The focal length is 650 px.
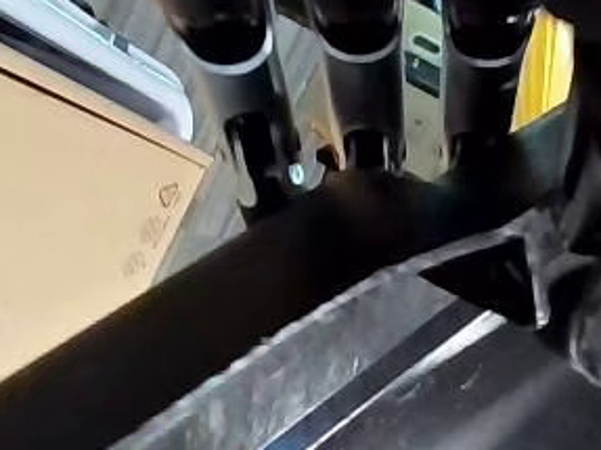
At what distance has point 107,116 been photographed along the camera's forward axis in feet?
1.479

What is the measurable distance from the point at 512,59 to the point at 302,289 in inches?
2.42

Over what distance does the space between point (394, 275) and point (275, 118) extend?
5.4 centimetres

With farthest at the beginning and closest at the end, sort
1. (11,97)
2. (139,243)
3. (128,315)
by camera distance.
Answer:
(139,243) > (11,97) > (128,315)

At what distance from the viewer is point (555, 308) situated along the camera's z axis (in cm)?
9.4

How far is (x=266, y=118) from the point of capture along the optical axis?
13.5cm

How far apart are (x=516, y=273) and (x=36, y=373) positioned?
6.8 cm

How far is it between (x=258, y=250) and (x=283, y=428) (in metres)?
0.040

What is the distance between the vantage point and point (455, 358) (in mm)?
148

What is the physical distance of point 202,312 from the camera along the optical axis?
95mm

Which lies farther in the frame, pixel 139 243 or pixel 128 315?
pixel 139 243

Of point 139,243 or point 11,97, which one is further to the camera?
point 139,243

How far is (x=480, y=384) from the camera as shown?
6.22 inches

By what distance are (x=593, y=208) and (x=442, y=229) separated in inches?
0.87

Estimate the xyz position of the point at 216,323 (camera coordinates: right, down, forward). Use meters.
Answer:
(-0.011, 0.014, 0.092)

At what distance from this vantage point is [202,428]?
111 millimetres

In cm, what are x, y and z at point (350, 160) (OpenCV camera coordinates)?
(1.2, -1.4, 15.4)

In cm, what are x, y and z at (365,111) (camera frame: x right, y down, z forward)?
(1.5, -2.4, 15.0)

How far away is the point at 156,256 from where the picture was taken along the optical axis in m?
0.566

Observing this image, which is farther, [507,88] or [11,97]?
[11,97]

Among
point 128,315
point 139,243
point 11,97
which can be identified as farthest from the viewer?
point 139,243

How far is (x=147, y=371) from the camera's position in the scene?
0.291 ft
